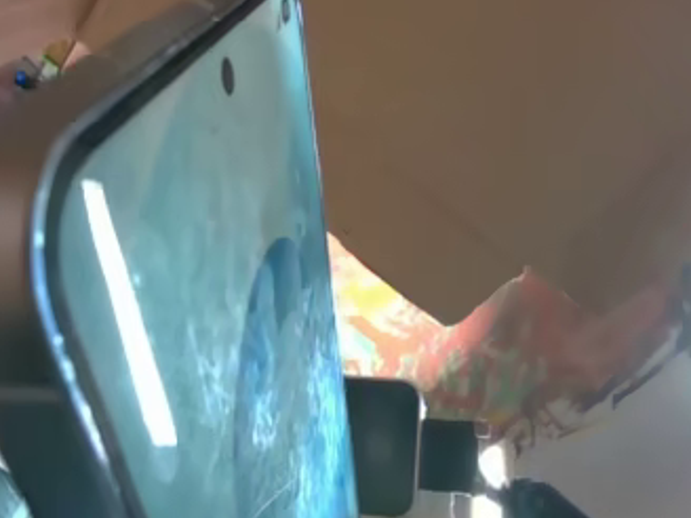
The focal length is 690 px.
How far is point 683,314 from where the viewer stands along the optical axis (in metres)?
2.352

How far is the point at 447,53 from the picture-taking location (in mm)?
794

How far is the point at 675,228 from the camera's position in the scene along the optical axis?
2.810ft

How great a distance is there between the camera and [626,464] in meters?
2.478

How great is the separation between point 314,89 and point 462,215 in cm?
25.0

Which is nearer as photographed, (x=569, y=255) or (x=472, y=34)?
(x=472, y=34)

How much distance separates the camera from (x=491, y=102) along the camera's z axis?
81.3cm

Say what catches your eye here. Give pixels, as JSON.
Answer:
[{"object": "phone", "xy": [199, 371]}]

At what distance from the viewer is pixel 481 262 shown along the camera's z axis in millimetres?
931

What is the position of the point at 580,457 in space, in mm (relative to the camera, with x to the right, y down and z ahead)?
(930, 789, 2688)

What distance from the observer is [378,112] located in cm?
84.8

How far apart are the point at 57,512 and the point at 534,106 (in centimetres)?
81.5

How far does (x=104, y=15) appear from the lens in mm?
857

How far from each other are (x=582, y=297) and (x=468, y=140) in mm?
282

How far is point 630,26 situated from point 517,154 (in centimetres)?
18.9

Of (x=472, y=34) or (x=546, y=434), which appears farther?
(x=546, y=434)

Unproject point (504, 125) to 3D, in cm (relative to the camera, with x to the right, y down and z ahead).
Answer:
(19.1, -16.1, 82.4)

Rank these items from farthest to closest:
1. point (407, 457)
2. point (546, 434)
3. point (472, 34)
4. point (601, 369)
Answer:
point (546, 434) → point (601, 369) → point (472, 34) → point (407, 457)
